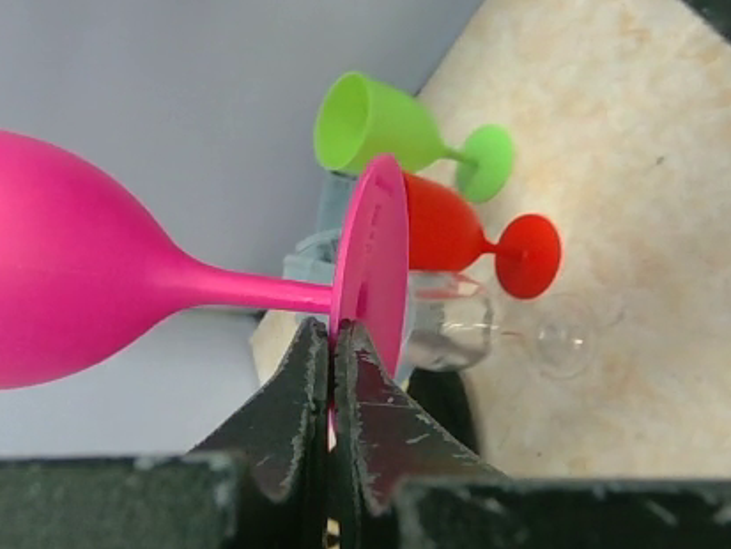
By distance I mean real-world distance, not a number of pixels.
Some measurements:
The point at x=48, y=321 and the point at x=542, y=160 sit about 52.5 centimeters from each other.
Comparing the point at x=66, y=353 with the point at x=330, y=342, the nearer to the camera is the point at x=330, y=342.
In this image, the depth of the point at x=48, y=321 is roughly 15.0 centimeters.
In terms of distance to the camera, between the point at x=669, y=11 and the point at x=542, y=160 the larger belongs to the point at x=542, y=160.
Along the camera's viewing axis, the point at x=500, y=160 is 65.1 centimeters out.
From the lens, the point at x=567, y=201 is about 58.4 centimeters away.
